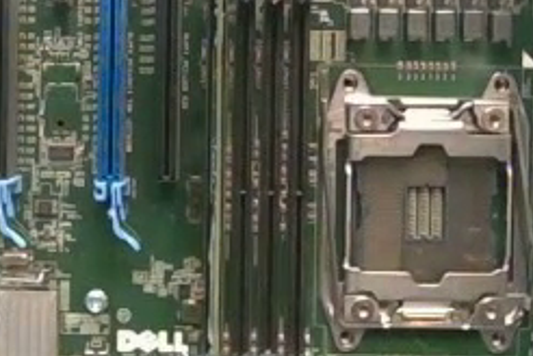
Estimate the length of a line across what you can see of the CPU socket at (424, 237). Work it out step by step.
Physical size ≈ 8.4 cm
Opposite edges: (423, 327), (427, 97)
Apparent size = sqrt((427 - 423)^2 + (327 - 97)^2) = 230 px
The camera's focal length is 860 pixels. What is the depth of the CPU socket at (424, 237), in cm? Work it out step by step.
Distance = focal length * physical size / apparent size = 860 * 8.4 / 230 = 31.4 cm
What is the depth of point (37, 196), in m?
0.32
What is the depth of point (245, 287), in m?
0.32
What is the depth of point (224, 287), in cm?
31.4
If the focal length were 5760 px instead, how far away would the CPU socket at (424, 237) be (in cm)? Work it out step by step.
Distance = focal length * physical size / apparent size = 5760 * 8.4 / 230 = 210.4 cm
